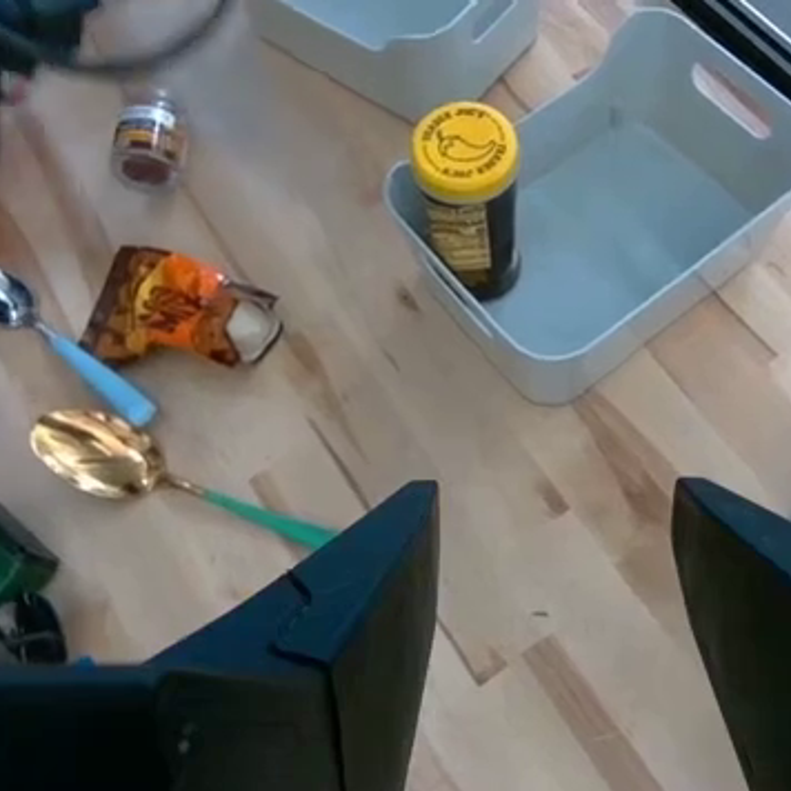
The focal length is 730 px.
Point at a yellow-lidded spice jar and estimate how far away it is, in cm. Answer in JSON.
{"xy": [465, 134], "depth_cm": 32.8}
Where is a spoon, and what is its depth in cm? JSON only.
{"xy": [1, 296], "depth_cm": 42.0}
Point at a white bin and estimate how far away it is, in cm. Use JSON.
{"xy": [656, 192], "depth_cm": 44.1}
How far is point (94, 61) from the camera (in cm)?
50.6
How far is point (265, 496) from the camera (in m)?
0.384
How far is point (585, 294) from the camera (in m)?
0.418
